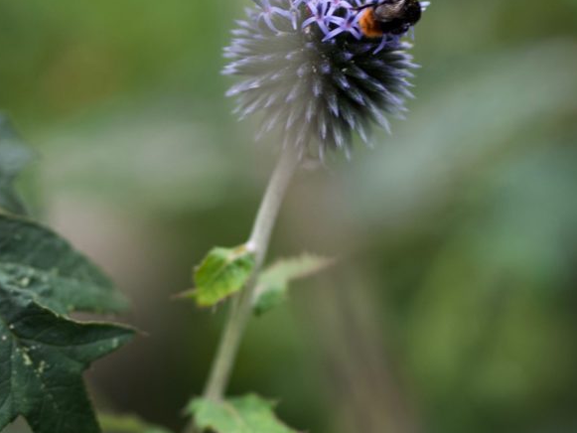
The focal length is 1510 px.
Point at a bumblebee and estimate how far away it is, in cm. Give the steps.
Position in the image: (389, 16)
Endpoints: (358, 25), (424, 3)
Span in the image = sqrt((424 - 358)^2 + (25 - 3)^2) = 70 px
True span: about 1.3 cm
Distance = focal length * true span / span in the image = 1510 * 1.3 / 70 = 28.0 cm
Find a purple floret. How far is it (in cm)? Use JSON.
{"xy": [319, 51], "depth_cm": 29.0}
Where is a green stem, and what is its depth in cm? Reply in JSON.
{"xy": [209, 391], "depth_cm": 31.4}
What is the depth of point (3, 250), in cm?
30.3
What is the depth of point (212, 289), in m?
0.291
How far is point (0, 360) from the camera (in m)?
0.285
